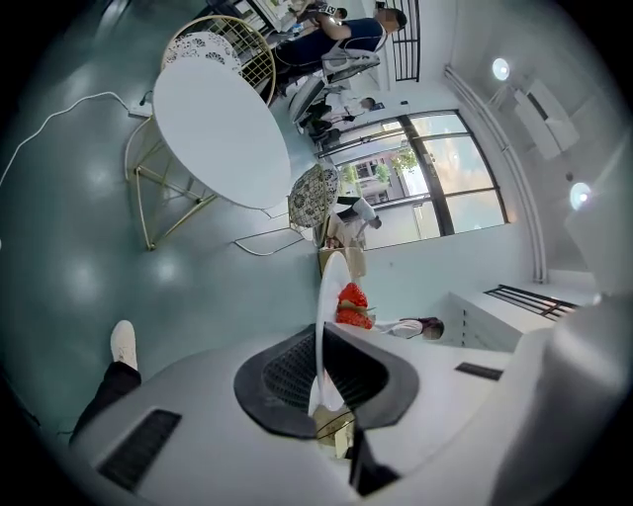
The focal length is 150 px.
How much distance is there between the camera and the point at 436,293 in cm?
242.6

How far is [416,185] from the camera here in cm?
295.5

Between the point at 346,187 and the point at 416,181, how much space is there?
67.94 inches

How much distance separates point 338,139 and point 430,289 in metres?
4.055

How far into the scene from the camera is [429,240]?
2.569 m

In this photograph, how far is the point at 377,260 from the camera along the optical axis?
2.919 m

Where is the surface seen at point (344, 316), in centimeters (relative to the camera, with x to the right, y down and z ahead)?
(2.5, 6.2, 13.6)

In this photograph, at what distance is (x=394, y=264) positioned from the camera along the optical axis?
2.793 metres

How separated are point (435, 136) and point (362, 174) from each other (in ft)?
7.306

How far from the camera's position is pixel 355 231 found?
11.516ft

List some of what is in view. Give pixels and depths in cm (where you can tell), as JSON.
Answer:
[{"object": "table", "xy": [219, 131], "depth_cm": 23.6}, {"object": "plate", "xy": [323, 297]}]

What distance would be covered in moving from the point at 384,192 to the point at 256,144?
3.618m

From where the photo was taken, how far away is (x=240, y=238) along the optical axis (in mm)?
1026

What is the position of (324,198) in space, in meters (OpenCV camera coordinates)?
(0.033, -0.268, 0.718)

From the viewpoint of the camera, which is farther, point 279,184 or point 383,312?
point 383,312

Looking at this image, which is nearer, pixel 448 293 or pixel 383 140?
pixel 448 293

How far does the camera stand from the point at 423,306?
8.183ft

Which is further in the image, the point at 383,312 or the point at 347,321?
the point at 383,312
